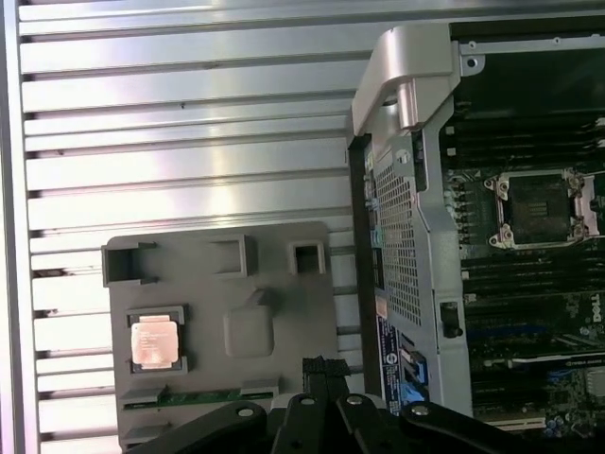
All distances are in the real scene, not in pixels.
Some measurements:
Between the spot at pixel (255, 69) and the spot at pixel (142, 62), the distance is 0.116 m.
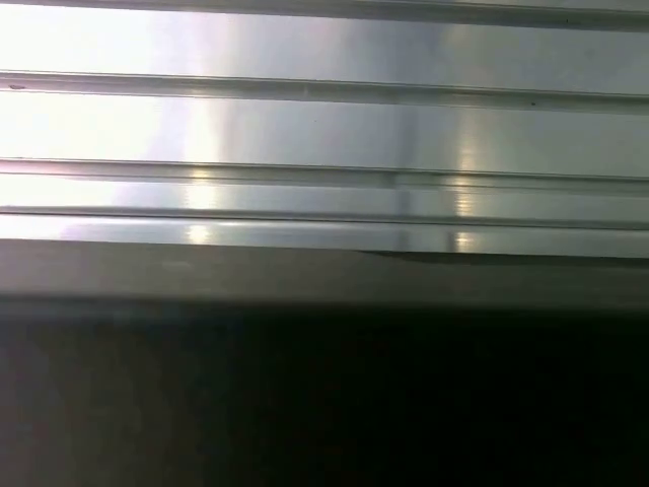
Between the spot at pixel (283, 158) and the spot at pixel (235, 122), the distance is 0.028 m.
